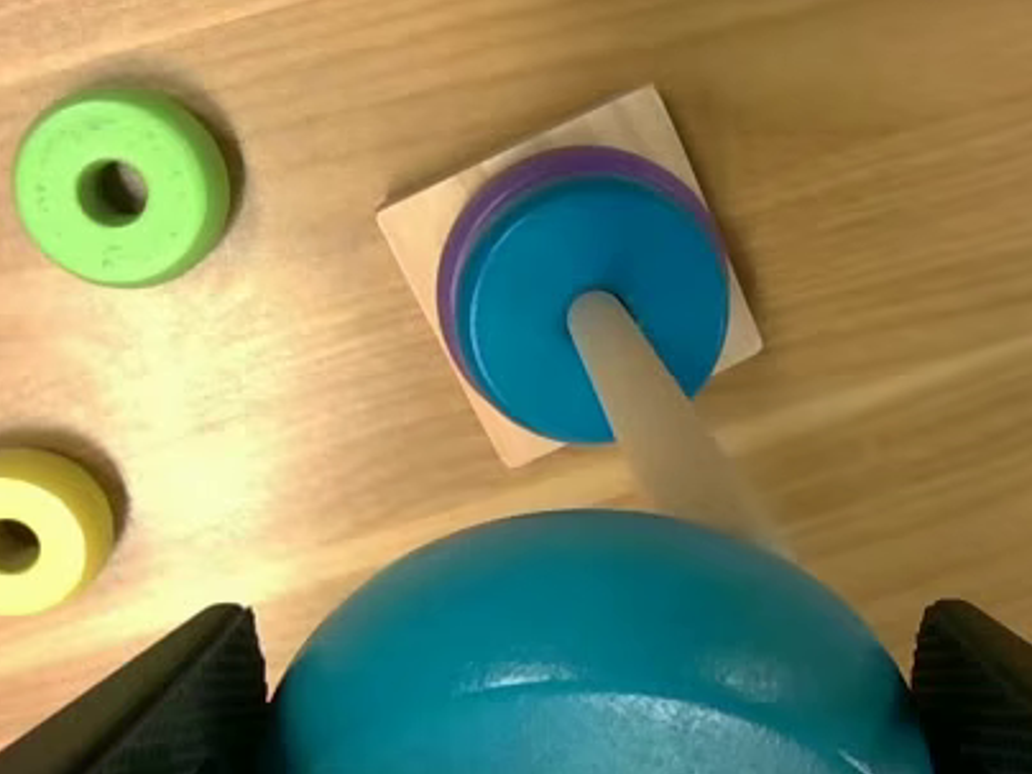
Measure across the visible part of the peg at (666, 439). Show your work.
Actual size ≈ 1.3 cm
Edges: (629, 464), (702, 417)
Size in pixels = sqrt((702 - 629)^2 + (464 - 417)^2) = 87 px
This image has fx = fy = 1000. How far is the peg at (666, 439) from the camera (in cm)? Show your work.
Depth = focal length * actual size / size in pixels = 1000 * 1.3 / 87 = 14.9 cm
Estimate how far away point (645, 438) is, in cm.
15.3
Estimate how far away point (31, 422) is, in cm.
28.9
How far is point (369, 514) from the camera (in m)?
0.310
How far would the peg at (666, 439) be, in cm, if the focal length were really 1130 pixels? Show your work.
Depth = focal length * actual size / size in pixels = 1130 * 1.3 / 87 = 16.9 cm
